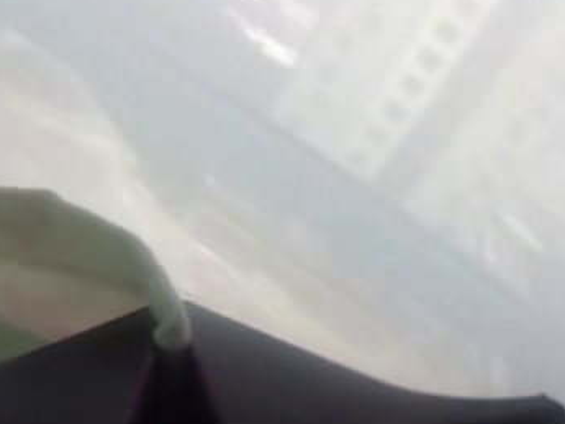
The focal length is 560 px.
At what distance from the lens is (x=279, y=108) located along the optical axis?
0.548 meters

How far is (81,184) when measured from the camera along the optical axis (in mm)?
650

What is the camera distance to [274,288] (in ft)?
2.141

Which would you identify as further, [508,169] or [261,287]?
[261,287]

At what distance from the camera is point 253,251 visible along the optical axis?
634 millimetres

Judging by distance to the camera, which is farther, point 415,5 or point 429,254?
point 429,254

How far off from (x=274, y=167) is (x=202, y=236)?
0.417 feet

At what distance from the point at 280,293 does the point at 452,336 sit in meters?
0.208

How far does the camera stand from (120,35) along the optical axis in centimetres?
54.7

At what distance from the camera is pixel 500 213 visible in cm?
53.9

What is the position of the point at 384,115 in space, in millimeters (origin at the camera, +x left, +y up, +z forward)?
(-98, 90, 525)

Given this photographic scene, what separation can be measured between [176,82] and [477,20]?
0.305 m

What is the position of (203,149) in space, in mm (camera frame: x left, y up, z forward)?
(83, 66, 589)

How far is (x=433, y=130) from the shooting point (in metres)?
0.518

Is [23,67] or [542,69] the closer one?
[542,69]

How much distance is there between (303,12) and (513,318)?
0.396 m

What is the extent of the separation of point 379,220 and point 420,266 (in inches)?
2.75

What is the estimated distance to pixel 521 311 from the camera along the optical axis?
583 millimetres

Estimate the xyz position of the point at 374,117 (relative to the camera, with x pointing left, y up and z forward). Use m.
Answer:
(-0.089, 0.089, 0.529)

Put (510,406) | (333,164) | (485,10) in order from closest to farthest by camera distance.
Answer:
(510,406)
(485,10)
(333,164)

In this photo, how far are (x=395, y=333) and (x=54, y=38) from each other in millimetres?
512

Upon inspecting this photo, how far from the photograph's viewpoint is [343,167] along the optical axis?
56.1 cm

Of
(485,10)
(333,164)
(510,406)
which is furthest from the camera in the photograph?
(333,164)
